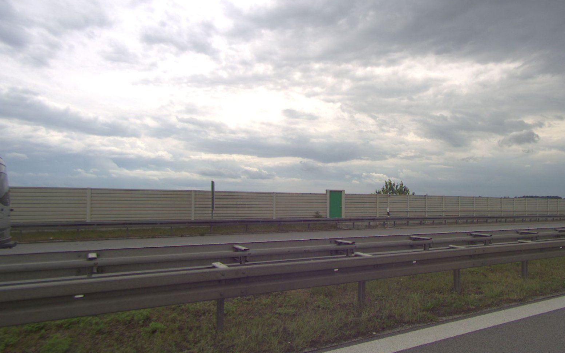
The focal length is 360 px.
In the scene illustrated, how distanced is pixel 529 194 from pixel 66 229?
39.3m

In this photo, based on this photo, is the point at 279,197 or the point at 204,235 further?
the point at 279,197

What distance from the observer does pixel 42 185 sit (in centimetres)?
913

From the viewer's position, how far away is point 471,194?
30389 mm

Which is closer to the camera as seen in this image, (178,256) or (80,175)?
(178,256)

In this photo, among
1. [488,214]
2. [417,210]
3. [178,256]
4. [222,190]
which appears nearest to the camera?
[178,256]

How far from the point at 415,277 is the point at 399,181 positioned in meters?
27.4

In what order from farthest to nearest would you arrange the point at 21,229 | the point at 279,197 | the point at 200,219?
the point at 279,197, the point at 200,219, the point at 21,229

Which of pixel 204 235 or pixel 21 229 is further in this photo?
pixel 204 235

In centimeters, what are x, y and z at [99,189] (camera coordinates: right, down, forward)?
(-489, 33, 972)

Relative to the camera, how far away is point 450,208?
29103 mm

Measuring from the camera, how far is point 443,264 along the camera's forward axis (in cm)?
507

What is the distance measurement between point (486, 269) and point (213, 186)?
1462 cm

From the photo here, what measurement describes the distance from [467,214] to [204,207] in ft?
68.0

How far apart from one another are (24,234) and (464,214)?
28.1 meters

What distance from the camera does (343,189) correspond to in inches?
966

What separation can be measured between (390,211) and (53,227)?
856 inches

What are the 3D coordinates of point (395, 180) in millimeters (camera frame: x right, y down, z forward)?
(10521, 351, 33036)

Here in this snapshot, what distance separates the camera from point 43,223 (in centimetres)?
903

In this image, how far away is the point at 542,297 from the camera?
17.1 feet

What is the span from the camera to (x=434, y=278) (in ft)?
20.2

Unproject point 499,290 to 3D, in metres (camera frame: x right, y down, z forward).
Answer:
(3.44, 1.74, 5.50)

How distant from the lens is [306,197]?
23.4 meters
